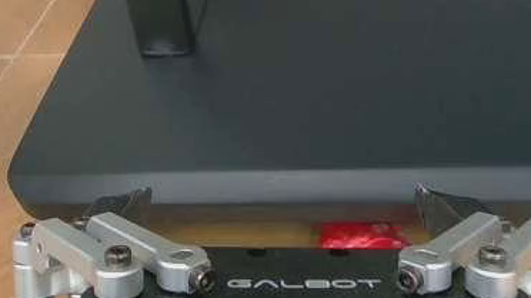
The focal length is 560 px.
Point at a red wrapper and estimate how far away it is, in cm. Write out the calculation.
Pixel: (363, 233)
Opposite edges: (319, 236), (403, 236)
Apparent size = 403 - 319 = 84 px
Physical size ~ 5.3 cm
Distance = focal length * physical size / apparent size = 560 * 5.3 / 84 = 35.3 cm
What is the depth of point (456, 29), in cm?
39.7
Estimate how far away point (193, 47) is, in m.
0.42
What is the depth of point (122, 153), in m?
0.36
